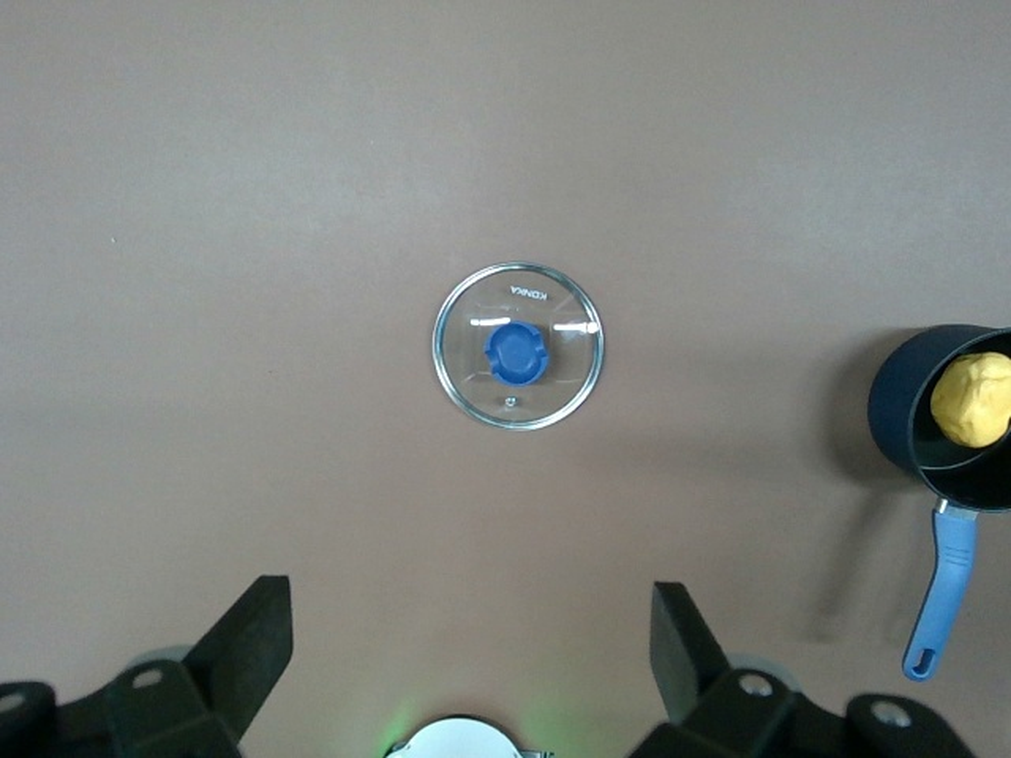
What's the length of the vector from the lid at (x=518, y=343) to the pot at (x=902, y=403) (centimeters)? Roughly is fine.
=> 36 cm.
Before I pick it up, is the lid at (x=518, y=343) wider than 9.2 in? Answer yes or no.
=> No.
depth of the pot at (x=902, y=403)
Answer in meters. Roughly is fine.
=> 0.56 m.
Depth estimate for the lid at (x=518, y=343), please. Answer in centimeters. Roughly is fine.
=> 57 cm.
